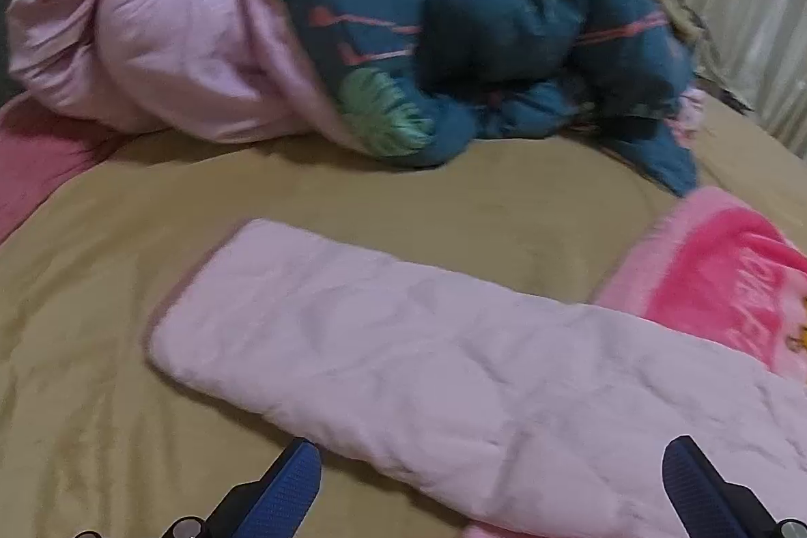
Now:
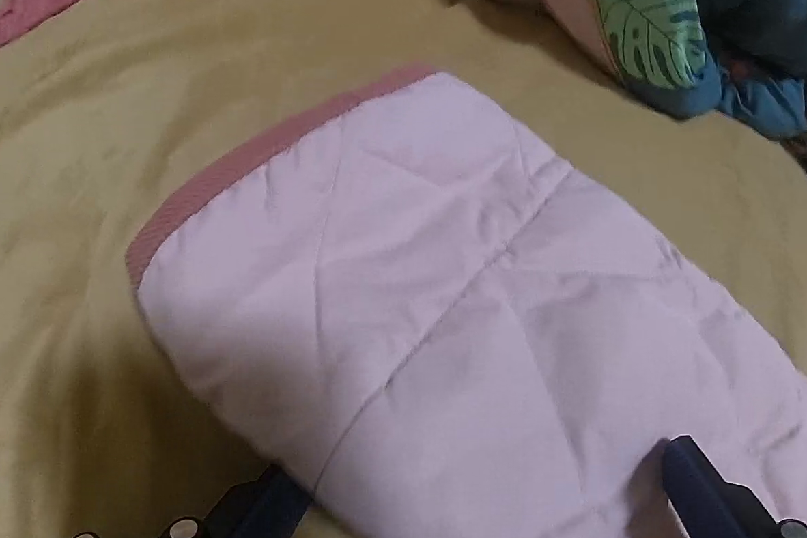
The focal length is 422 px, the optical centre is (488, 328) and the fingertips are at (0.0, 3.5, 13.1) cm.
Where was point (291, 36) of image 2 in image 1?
[180, 217]
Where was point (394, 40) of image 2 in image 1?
[237, 199]
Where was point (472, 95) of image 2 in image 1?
[267, 229]
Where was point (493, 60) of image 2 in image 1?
[295, 188]
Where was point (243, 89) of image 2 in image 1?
[164, 259]
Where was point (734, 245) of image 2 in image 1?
[490, 242]
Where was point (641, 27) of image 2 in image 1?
[374, 125]
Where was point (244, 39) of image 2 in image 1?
[154, 228]
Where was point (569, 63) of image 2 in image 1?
[349, 164]
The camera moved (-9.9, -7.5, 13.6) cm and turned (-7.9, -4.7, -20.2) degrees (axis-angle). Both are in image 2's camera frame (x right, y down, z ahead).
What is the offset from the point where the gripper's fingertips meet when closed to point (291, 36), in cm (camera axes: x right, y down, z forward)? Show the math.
Same point in image 1: (180, 217)
Lens distortion: too large to triangulate
Depth by eye ≈ 18.0 cm
Right of the camera ≈ -11.4 cm
Down from the camera ≈ -16.9 cm
From the fingertips = (right, down, depth) − fingertips = (-11.4, -16.9, 18.0) − (0.0, 3.5, 13.1) = (-11.4, -20.4, 4.9) cm
Would closing now pinch that exact spot? no
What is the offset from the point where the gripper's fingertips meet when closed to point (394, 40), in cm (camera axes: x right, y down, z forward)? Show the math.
Same point in image 1: (237, 199)
Lens distortion: too large to triangulate
Depth by eye ≈ 20.4 cm
Right of the camera ≈ -5.6 cm
Down from the camera ≈ -17.2 cm
From the fingertips = (right, down, depth) − fingertips = (-5.6, -17.2, 20.4) − (0.0, 3.5, 13.1) = (-5.6, -20.7, 7.3) cm
Would closing now pinch that exact spot? no
